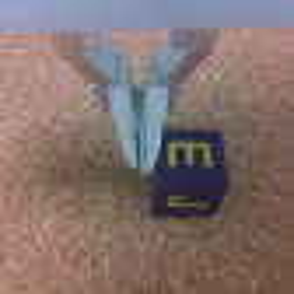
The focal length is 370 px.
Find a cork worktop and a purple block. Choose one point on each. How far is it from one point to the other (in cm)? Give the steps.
Cork worktop: at (61, 229), depth ≈ 19.8 cm
Purple block: at (187, 180), depth ≈ 17.1 cm
Offset across the image ≈ 7.1 cm
Depth offset = 19.8 - 17.1 = 2.7 cm
Total distance = √(offset across the image² + depth offset²) = √(7.1² + 2.7²) = 7.6 cm
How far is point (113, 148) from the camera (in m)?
0.226
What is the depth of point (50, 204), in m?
0.206
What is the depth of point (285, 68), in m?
0.265
